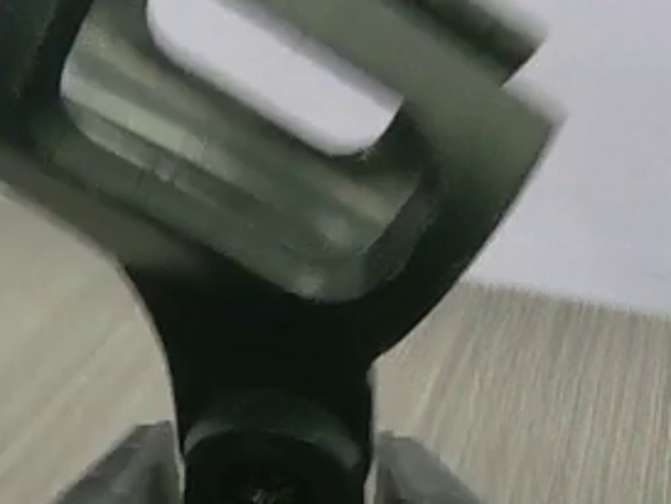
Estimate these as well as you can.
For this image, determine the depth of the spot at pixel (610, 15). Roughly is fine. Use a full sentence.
The z-distance from the camera to the spot at pixel (610, 15) is 49 cm.
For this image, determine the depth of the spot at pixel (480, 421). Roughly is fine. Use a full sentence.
The z-distance from the camera to the spot at pixel (480, 421) is 42 cm.
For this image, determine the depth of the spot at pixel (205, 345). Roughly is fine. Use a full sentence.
The z-distance from the camera to the spot at pixel (205, 345) is 10 cm.
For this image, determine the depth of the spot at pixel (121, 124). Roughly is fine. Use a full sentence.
The z-distance from the camera to the spot at pixel (121, 124) is 9 cm.
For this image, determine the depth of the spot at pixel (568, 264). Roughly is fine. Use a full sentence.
The z-distance from the camera to the spot at pixel (568, 264) is 55 cm.
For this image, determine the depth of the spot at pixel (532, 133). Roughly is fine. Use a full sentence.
The z-distance from the camera to the spot at pixel (532, 133) is 9 cm.
